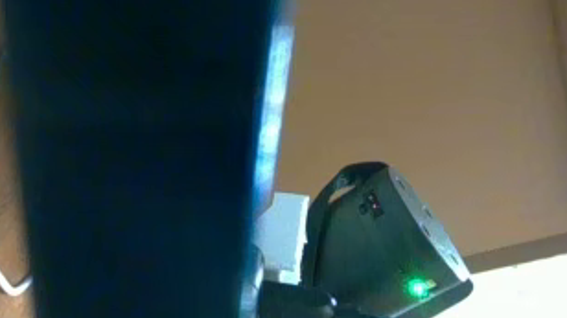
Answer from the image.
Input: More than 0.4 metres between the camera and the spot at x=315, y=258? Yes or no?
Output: No
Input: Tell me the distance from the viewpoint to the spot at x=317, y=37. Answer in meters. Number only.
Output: 0.944
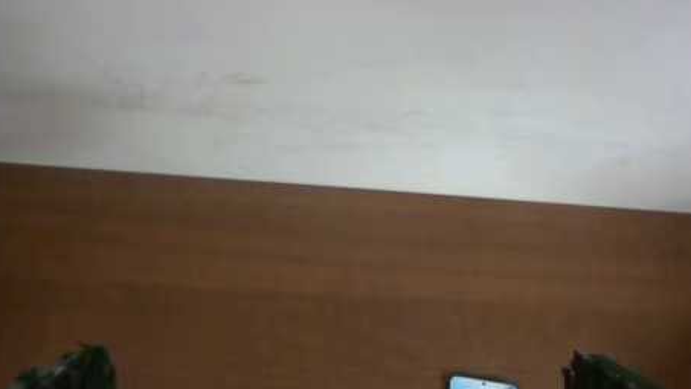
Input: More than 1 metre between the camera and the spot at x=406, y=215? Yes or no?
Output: No
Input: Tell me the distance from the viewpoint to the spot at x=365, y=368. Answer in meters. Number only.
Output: 0.524
